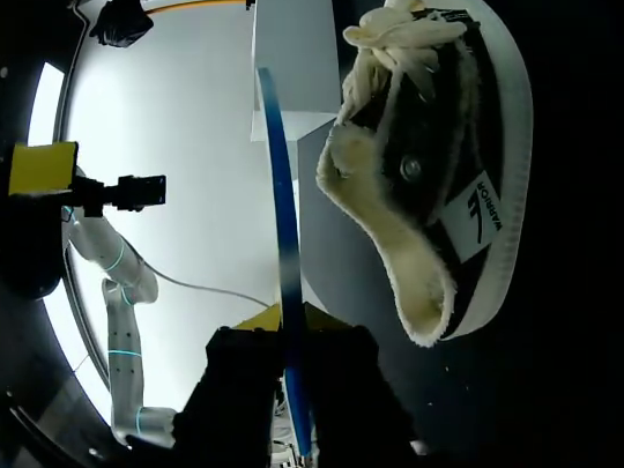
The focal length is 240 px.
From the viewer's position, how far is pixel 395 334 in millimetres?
255

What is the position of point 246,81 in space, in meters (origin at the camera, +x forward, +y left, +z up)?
(1.310, 0.411, 0.984)

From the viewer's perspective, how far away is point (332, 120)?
0.402 m

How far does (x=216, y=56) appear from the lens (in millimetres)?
1218

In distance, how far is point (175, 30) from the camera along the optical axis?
107.5cm

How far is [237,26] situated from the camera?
1.191 m

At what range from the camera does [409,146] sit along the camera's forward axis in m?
0.088

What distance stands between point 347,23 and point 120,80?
1.775 meters

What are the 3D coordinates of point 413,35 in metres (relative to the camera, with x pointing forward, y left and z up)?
(0.077, -0.049, 0.090)

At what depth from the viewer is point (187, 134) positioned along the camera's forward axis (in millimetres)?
1289

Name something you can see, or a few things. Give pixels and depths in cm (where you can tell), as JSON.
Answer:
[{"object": "fleece-lined shoe", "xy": [443, 164], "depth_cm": 9.0}, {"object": "insole", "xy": [282, 234]}]

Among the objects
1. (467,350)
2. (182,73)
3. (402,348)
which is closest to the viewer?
(467,350)

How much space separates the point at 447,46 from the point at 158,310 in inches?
73.23

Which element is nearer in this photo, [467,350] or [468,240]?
[468,240]

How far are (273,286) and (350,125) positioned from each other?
5.193 ft

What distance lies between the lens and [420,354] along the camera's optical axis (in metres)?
0.208

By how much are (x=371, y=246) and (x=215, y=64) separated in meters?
1.627

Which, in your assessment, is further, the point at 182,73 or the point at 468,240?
the point at 182,73
